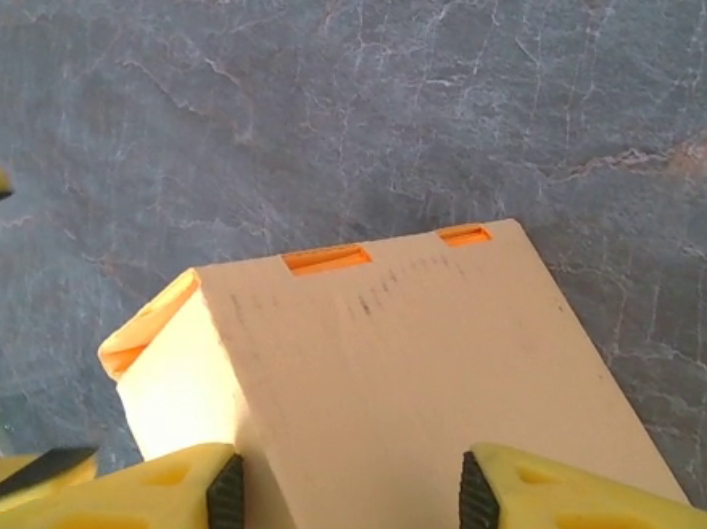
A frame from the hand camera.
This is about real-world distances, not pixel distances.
Prompt: How far is the point at (593, 248) located from the point at (301, 338)? Tell me briefly.
Response: Estimated: 8.9 centimetres.

Prompt: How far away does the point at (73, 222) sit from the point where this was shot? Tell me briefly.
Response: Depth: 33.7 centimetres.

Prompt: How far from the camera would you say the point at (593, 248) is? Tell me briefly.
Response: Maybe 15.6 centimetres.

Prompt: I want to know how far the point at (301, 338) is from the camera. Answer in a sentence.
Response: The depth is 9.9 centimetres.

Prompt: Along the optical axis, what's the offset from the point at (467, 111) to the point at (78, 275)? Tell me briefly.
Response: Just about 16.4 centimetres.

Prompt: Report the depth value at the point at (324, 13). Answer in a sentence.
Response: That's 20.5 centimetres.

Prompt: Next, the distance between the point at (78, 275) and the point at (73, 222). Tell me briefly.
Response: 2.9 centimetres

